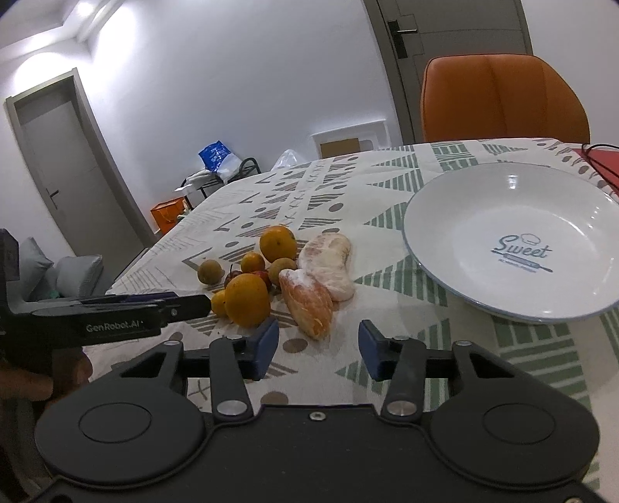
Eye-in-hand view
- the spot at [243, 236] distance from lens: 37 cm
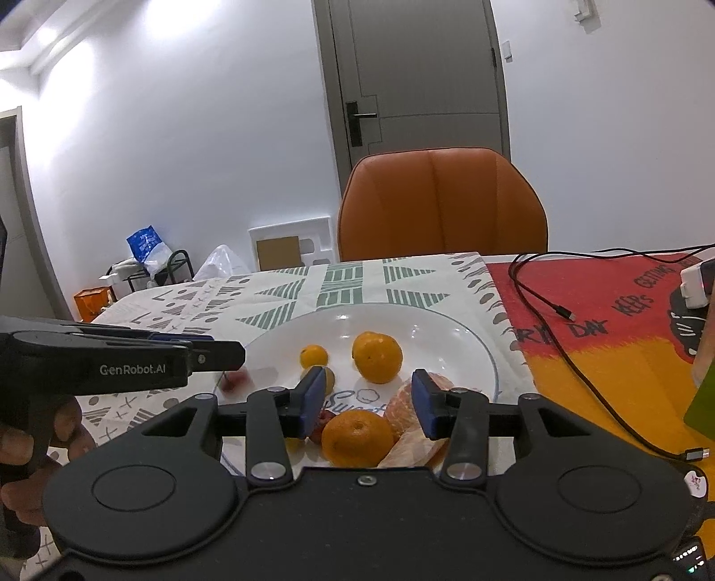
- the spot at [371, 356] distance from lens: 26 cm
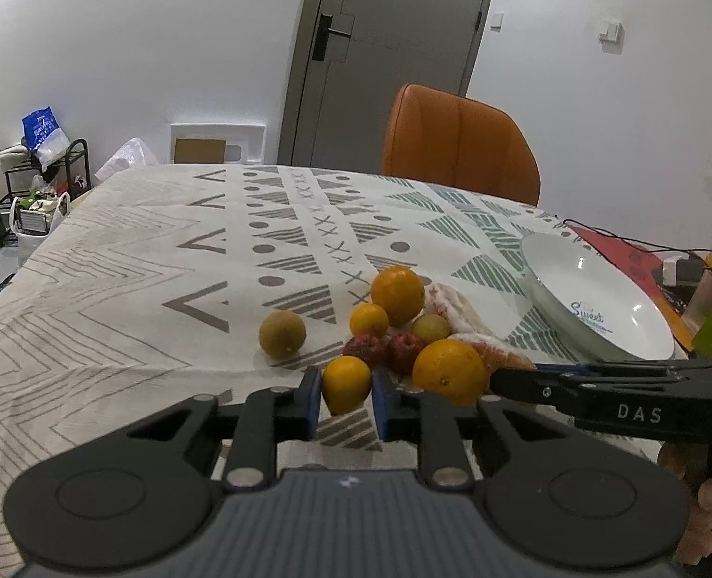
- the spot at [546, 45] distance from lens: 100 cm
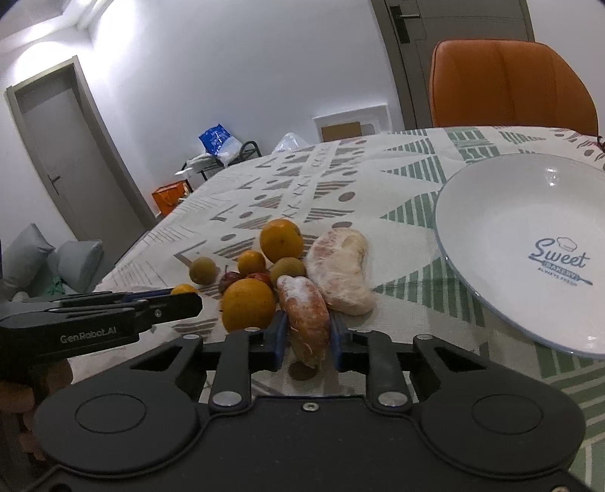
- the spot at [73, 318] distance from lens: 10 cm
